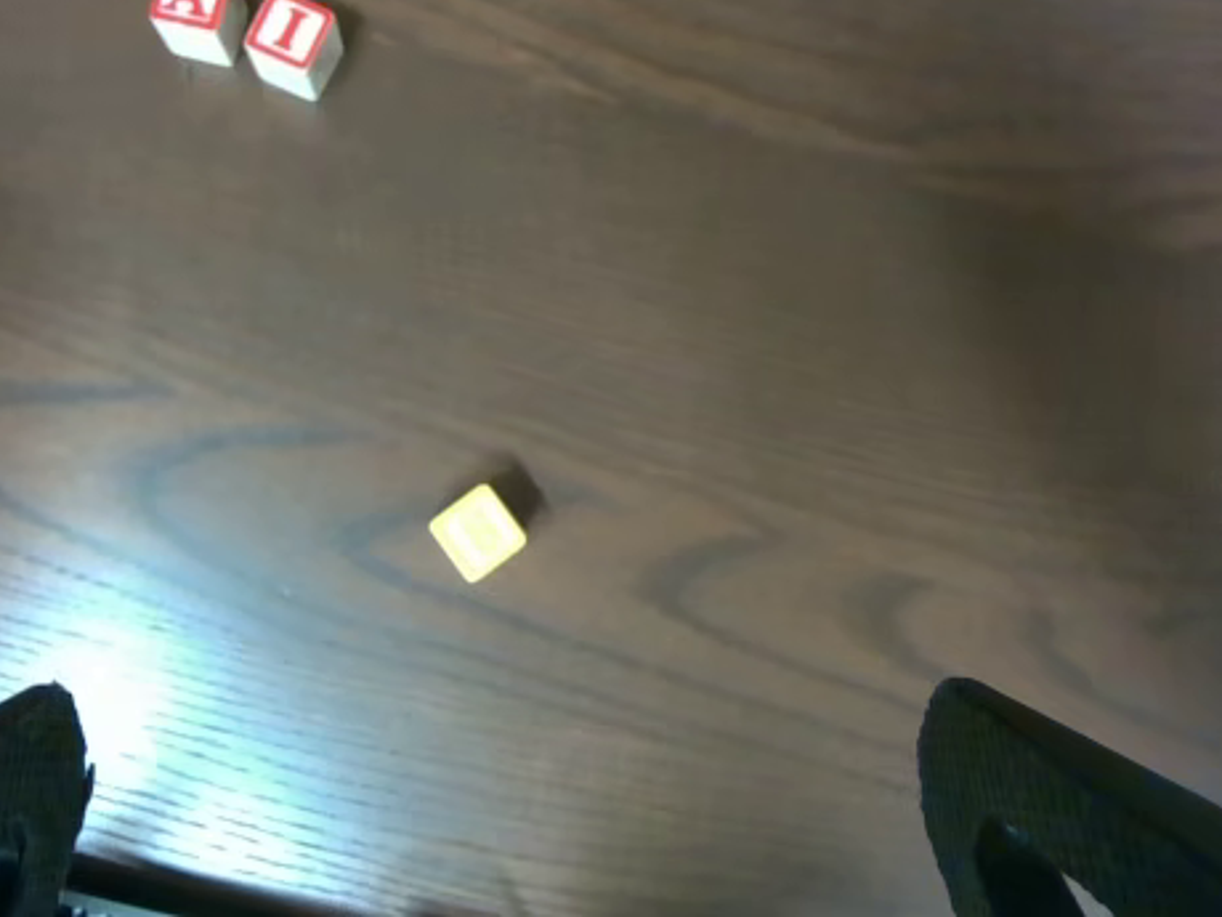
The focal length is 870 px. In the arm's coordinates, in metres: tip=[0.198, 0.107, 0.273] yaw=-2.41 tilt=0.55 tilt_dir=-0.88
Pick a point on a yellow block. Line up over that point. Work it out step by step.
Yellow block: pixel (476, 530)
Where the gripper would land: (473, 589)
Gap right in the picture ≈ 0.001 m
Gap up in the picture ≈ 0.026 m
Picture right, in the arm's axes = (cos(yaw), sin(yaw)) = (cos(-2.41), sin(-2.41)) = (-0.744, -0.668)
Picture up, in the arm's axes = (-sin(yaw), cos(yaw)) = (0.668, -0.744)
Move = gap right × picture right + gap up × picture up = 0.001 × (-0.744, -0.668) + 0.026 × (0.668, -0.744) = (0.017, -0.020) m
Target = tip + move = (0.198, 0.107) + (0.017, -0.020) = (0.215, 0.087) m
Distance to move = √(0.017² + (-0.020)²) = 0.026 m
Lined up before the move (within 0.02 m)? 0.026 ≥ 0.02, so no
